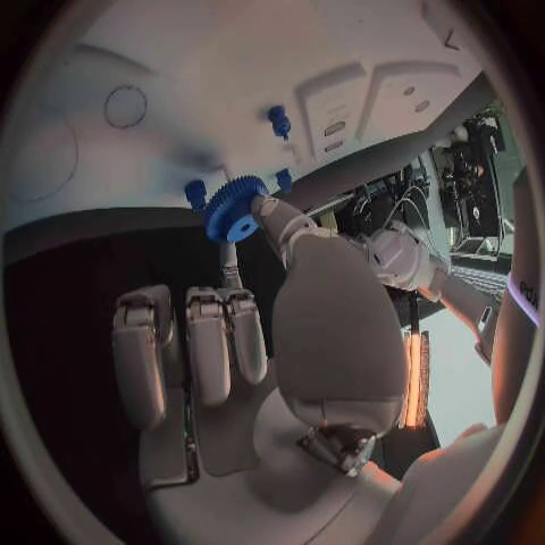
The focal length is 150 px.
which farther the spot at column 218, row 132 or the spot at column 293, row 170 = spot at column 293, row 170
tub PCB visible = false
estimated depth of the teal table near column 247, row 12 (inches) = no teal table in view
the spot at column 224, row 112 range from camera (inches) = 3.1
